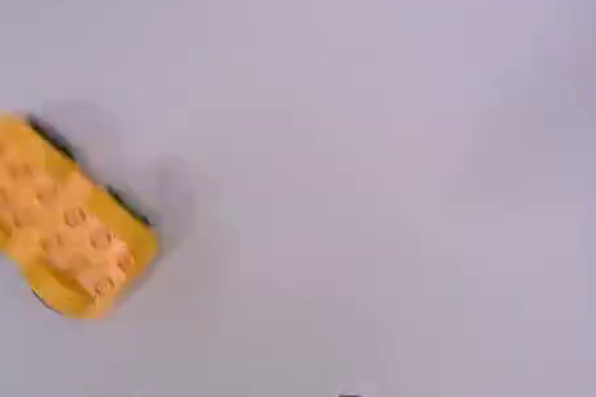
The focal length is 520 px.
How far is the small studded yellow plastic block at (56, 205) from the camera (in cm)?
23.9
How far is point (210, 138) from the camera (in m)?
0.266
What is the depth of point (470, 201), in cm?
29.1
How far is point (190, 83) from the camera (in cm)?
26.2
